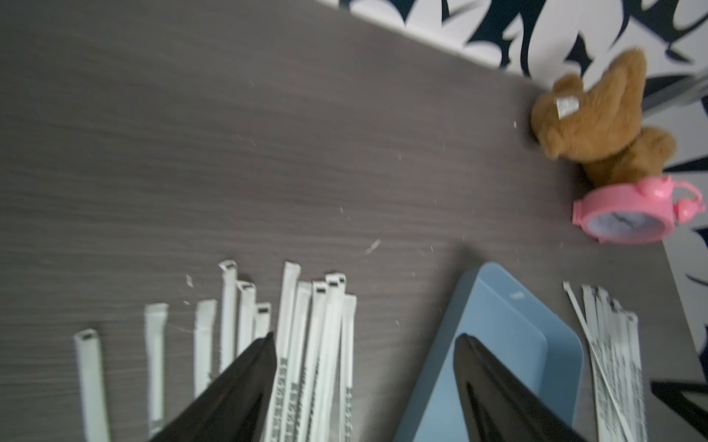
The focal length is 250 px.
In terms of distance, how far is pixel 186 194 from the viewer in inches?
9.54

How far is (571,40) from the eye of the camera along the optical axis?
0.476 m

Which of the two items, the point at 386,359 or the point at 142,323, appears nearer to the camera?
the point at 142,323

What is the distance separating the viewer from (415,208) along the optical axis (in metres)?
0.329

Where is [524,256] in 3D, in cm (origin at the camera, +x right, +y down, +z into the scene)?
(25.2, 5.9, 37.5)

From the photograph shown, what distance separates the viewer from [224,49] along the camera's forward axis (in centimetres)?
29.6

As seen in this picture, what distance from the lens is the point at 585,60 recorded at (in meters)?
0.516

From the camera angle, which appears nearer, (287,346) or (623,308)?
(287,346)

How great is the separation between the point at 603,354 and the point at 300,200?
0.501 metres

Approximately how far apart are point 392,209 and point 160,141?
25.9 centimetres

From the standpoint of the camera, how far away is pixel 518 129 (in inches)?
17.73

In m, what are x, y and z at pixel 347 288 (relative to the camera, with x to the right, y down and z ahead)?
(-0.012, 0.077, 0.273)

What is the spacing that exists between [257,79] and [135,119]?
5.17 inches

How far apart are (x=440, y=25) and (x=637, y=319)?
591mm

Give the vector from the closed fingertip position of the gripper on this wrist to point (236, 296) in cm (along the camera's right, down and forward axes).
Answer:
(-11.5, 2.3, 14.0)

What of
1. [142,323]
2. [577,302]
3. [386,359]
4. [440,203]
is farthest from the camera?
[577,302]

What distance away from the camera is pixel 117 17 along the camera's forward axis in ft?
0.868

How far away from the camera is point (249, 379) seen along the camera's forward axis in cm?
8.0

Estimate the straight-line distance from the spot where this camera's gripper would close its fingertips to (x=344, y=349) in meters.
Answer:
0.180

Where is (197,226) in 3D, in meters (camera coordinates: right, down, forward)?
(-0.155, 0.011, 0.239)

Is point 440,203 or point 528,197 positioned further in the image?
point 528,197

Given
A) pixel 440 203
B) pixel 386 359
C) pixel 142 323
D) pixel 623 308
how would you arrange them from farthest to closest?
pixel 623 308, pixel 440 203, pixel 386 359, pixel 142 323

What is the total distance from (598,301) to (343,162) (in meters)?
0.466

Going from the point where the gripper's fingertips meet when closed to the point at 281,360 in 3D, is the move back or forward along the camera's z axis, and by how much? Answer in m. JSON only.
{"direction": "forward", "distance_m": 0.138}

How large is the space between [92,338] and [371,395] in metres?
0.245

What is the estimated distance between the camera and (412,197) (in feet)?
1.088

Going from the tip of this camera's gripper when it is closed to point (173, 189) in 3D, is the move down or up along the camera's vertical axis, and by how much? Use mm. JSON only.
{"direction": "up", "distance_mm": 73}
